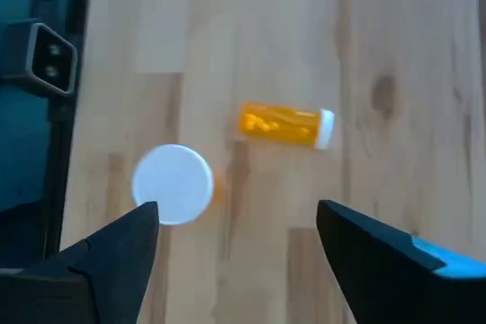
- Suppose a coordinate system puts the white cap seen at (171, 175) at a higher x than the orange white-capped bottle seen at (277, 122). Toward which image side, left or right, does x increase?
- left
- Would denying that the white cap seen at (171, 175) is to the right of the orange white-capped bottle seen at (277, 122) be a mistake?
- no
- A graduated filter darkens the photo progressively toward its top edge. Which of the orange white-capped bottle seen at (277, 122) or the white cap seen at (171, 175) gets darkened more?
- the orange white-capped bottle
